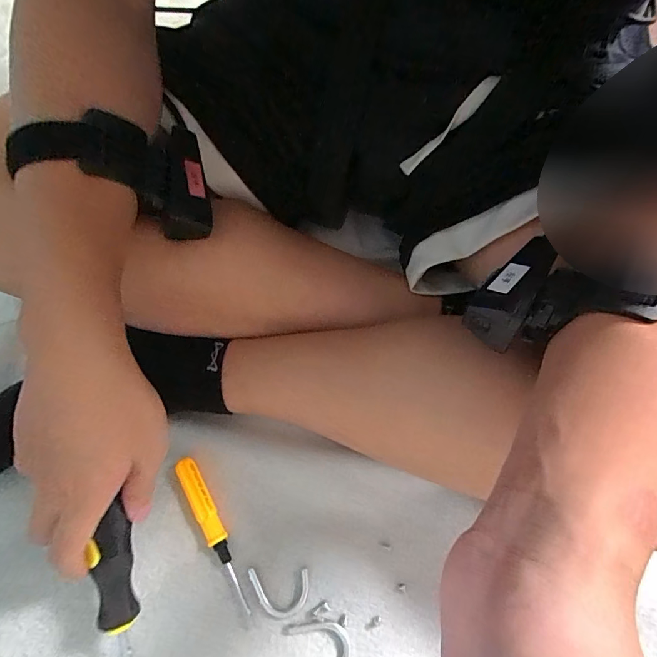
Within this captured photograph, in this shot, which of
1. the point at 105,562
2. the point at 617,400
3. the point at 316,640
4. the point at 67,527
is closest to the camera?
the point at 617,400

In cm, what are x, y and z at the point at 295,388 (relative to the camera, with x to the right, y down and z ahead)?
(-2.5, 4.5, 30.0)

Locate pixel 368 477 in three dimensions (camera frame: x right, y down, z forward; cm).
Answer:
(3.2, 12.0, 32.2)

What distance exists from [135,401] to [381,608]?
229 millimetres

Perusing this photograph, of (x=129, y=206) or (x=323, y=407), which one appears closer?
(x=129, y=206)

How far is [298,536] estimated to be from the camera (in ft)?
1.013

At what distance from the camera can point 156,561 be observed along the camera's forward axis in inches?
11.69

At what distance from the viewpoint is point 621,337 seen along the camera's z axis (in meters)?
0.170

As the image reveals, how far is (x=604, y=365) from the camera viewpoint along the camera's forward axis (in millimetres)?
167

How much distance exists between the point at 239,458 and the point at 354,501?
0.098 metres

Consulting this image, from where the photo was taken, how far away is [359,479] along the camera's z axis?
32.2 cm

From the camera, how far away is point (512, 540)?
0.135 meters

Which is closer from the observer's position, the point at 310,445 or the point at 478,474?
the point at 478,474

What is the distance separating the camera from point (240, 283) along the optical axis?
30.5cm

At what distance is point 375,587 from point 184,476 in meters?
0.166

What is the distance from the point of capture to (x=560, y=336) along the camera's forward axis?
0.199 metres

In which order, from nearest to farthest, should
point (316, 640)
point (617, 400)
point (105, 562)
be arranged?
point (617, 400) → point (105, 562) → point (316, 640)

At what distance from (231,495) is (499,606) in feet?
0.776

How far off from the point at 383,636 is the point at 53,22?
0.452 meters

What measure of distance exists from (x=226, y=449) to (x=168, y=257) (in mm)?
158

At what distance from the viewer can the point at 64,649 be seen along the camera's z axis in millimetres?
270

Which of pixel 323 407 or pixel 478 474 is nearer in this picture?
pixel 478 474

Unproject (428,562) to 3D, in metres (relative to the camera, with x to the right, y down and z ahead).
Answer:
(0.075, 0.176, 0.301)
